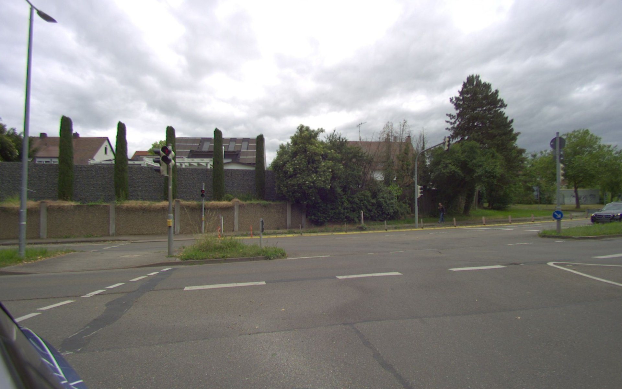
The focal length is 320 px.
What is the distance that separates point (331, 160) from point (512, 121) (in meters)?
20.9

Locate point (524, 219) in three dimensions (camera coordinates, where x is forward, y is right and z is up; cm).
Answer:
(3332, 2254, -260)

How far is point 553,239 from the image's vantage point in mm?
13426

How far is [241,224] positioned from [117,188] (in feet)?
30.1

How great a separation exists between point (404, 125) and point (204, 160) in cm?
2413

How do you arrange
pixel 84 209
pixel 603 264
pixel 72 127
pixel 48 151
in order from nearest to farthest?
pixel 603 264, pixel 84 209, pixel 72 127, pixel 48 151

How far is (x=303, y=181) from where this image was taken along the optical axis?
2395cm

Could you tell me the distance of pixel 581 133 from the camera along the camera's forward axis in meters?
52.8

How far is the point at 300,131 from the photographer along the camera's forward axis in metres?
25.0

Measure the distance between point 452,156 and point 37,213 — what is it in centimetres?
3238

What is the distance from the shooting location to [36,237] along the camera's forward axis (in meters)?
20.7

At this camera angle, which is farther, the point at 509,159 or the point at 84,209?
the point at 509,159

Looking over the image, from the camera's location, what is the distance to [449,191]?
31.6 metres

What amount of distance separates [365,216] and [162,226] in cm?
1604

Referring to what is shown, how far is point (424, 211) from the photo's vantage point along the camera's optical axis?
33.5 meters

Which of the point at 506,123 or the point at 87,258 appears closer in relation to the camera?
the point at 87,258

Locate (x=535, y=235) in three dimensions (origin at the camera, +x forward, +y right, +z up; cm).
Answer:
(1547, 1099, -195)

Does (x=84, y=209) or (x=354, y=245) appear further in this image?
(x=84, y=209)

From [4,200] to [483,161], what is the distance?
38.2m

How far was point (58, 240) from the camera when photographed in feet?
67.0

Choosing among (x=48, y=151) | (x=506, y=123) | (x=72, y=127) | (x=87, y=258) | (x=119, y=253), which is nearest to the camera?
(x=87, y=258)

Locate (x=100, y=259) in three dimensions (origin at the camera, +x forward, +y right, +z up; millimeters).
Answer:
(10031, -6396, -2004)

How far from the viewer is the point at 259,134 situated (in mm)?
26649
